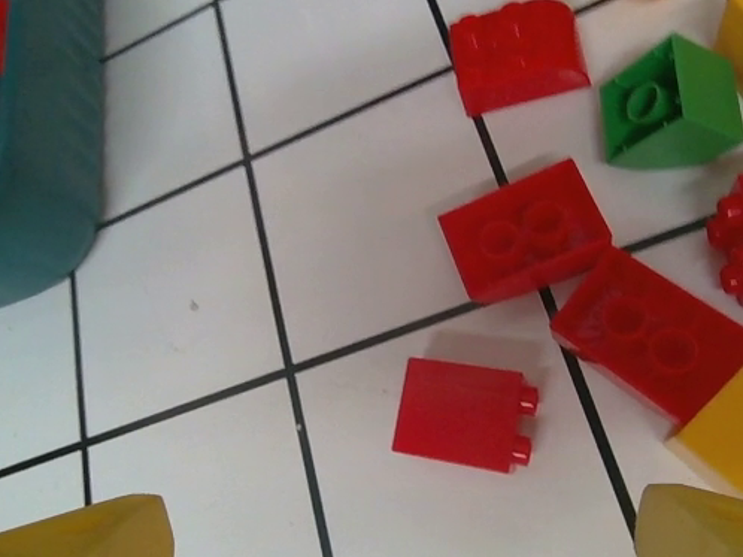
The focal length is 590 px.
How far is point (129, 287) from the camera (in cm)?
26.5
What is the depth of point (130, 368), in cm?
25.2
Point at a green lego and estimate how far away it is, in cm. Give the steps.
Pixel: (672, 105)
Edge pixels: (662, 42), (678, 166)
Size in pixels = sqrt((678 - 662)^2 + (166 - 42)^2) = 125 px
Physical size ≈ 4.0 cm
Distance = focal length * physical size / size in pixels = 590 * 4.0 / 125 = 18.9 cm
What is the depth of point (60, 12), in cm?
27.1
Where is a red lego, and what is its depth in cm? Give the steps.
Pixel: (515, 53)
Edge pixels: (453, 70), (577, 36)
Size in pixels = sqrt((577 - 453)^2 + (70 - 36)^2) = 129 px
Physical size ≈ 4.6 cm
Distance = focal length * physical size / size in pixels = 590 * 4.6 / 129 = 21.0 cm
